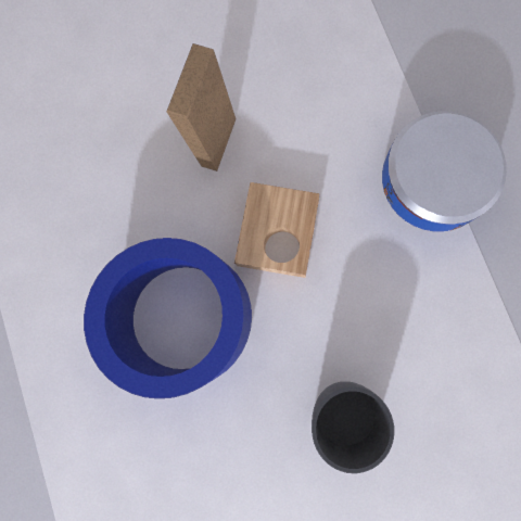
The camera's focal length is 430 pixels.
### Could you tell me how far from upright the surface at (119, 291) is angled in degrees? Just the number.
0

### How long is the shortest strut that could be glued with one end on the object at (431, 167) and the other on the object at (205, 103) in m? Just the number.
0.124

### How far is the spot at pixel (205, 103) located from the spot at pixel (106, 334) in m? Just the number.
0.161

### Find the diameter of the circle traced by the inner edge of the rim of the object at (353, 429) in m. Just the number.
0.046

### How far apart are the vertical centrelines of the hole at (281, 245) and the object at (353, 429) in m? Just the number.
0.131

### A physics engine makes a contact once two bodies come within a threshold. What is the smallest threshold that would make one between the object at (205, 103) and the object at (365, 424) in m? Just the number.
0.184

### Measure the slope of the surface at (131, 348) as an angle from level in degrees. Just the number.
90

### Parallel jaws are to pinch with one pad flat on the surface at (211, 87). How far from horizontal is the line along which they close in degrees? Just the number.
0

